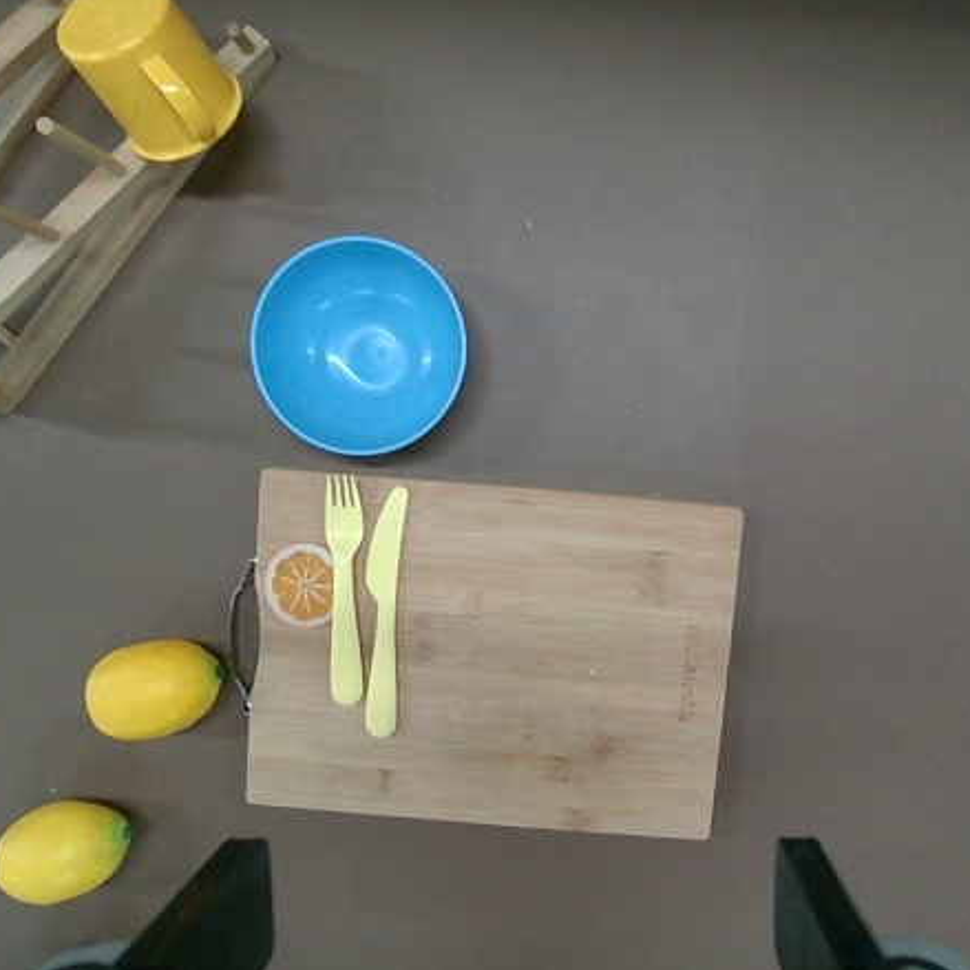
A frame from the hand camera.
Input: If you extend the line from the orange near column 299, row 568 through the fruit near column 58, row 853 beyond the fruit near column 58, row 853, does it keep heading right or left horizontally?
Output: left
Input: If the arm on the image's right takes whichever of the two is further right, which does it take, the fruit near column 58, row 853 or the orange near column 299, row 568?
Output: the orange
